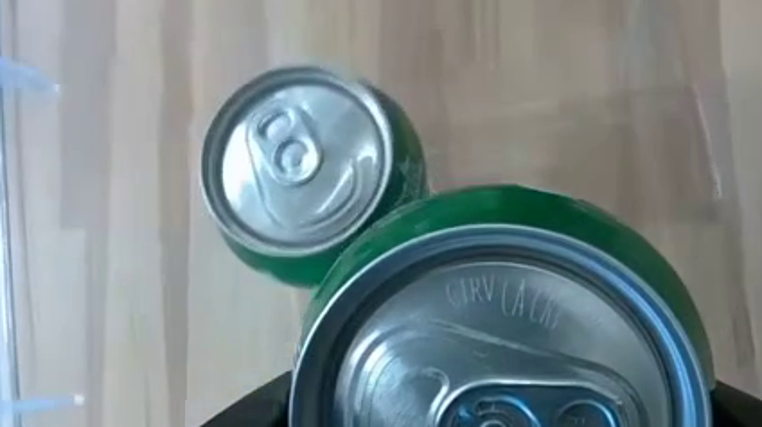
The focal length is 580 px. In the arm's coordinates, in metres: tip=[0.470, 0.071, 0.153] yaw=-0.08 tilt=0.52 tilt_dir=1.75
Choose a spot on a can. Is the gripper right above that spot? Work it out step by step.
Can: at (505, 381)
Spot straight below the gripper: (501, 398)
Error right in the picture ≈ 0.002 m
Error up in the picture ≈ 0.003 m
Picture right, in the arm's axes = (cos(yaw), sin(yaw)) = (cos(-0.08), sin(-0.08)) = (0.997, -0.080)
Picture up, in the arm's axes = (-sin(yaw), cos(yaw)) = (0.080, 0.997)
Move = error right × picture right + error up × picture up = 0.002 × (0.997, -0.080) + 0.003 × (0.080, 0.997) = (0.002, 0.003) m
Goal = tip + move = (0.470, 0.071) + (0.002, 0.003) = (0.472, 0.074) m
Distance to move = √(0.002² + 0.003²) = 0.004 m
Lined up (within 0.02 m)? 0.004 < 0.02, so yes
